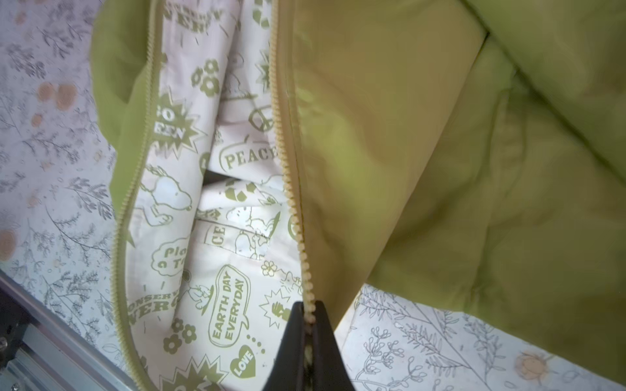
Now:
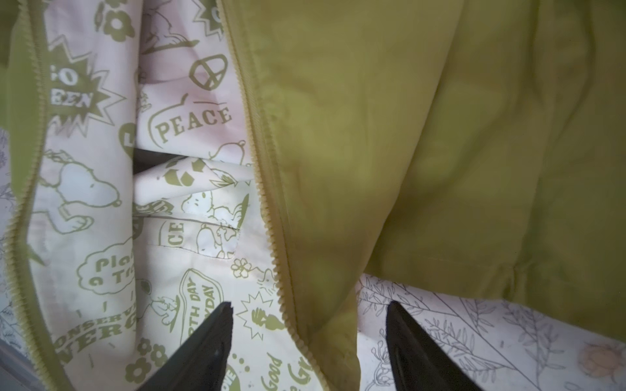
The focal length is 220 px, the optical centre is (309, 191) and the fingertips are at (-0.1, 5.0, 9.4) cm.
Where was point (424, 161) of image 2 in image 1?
[412, 205]
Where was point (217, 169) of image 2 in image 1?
[265, 192]
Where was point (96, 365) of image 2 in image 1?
[146, 332]
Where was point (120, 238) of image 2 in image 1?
[185, 234]
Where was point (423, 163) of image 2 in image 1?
[411, 206]
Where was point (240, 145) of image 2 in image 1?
[282, 176]
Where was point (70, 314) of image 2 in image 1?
[140, 287]
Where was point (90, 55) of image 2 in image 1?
[185, 102]
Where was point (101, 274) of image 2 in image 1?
[167, 259]
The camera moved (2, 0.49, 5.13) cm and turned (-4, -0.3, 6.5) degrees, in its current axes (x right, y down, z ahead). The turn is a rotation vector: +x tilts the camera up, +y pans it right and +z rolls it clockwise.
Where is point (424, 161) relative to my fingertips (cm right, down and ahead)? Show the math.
Same point in image 1: (412, 205)
Lens distortion: small, but non-square pixels can throw off triangulation
Estimated depth ≈ 12.5 cm
Right of the camera = (x − centre x) × depth ÷ focal length = (424 − 309) × 12.5 ÷ 220 = 6.5 cm
Down from the camera = (y − centre y) × depth ÷ focal length = (161 − 191) × 12.5 ÷ 220 = -1.7 cm
Offset = (right, down, depth) − fingertips = (6.5, -1.7, 12.5) − (-0.1, 5.0, 9.4) = (6.6, -6.7, 3.1) cm
Is that point where the fingertips would close? no
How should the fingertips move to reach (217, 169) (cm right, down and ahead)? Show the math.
Same point in image 1: (265, 192)
Lens distortion: small
Corrected for the turn = (265, 192) rotated by (4, 0.3, -6.5) degrees = (266, 182)
Parallax in x = 266 − 217 = 49 px
Pixels from centre = 266 − 309 = -43 px
Depth = (focal length × move right − pixels from centre × move ahead) ÷ parallax = (220 × 2 − (-43) × 5.13) ÷ 49 = (440 − (-220.59)) ÷ 49 = 660.59 ÷ 49 = 13.5 cm
Right of the camera = (x − centre x) × depth ÷ focal length = (217 − 309) × 13.5 ÷ 220 = -5.6 cm
Down from the camera = (y − centre y) × depth ÷ focal length = (169 − 191) × 13.5 ÷ 220 = -1.4 cm
Offset = (right, down, depth) − fingertips = (-5.6, -1.4, 13.5) − (-0.1, 5.0, 9.4) = (-5.5, -6.4, 4.1) cm
Is that point where the fingertips would close? no
